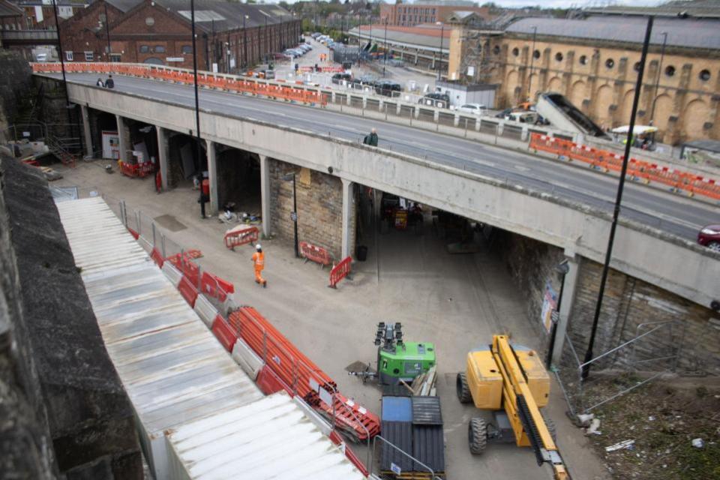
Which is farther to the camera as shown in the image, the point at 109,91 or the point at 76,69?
the point at 76,69

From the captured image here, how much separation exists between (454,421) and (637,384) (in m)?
4.92

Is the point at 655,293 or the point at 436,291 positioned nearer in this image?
the point at 655,293

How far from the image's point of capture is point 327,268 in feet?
79.0

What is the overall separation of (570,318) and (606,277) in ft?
6.86

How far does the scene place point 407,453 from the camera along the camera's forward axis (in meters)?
13.0

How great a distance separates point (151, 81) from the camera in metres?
46.2

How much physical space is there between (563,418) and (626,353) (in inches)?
111

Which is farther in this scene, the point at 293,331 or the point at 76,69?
the point at 76,69

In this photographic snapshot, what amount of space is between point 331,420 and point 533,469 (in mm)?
5015

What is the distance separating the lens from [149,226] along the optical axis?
27.7 m

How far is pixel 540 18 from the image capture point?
61.9 meters

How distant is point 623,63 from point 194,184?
3765 cm

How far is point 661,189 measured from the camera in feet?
70.2

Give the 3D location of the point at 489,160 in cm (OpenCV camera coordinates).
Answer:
(549, -339, 2394)

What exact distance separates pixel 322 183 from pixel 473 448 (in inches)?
540

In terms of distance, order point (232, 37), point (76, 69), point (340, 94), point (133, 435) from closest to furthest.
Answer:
1. point (133, 435)
2. point (340, 94)
3. point (76, 69)
4. point (232, 37)

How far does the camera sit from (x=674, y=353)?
1493 centimetres

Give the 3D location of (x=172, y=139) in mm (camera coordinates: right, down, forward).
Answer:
(-11215, -6001, 33812)

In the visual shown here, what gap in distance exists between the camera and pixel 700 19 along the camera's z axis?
50281 mm

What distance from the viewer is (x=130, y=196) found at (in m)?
31.9

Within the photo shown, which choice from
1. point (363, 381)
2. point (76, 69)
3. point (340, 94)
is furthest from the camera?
point (76, 69)

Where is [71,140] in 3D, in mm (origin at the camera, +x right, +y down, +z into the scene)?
(-20222, -6968, 39562)
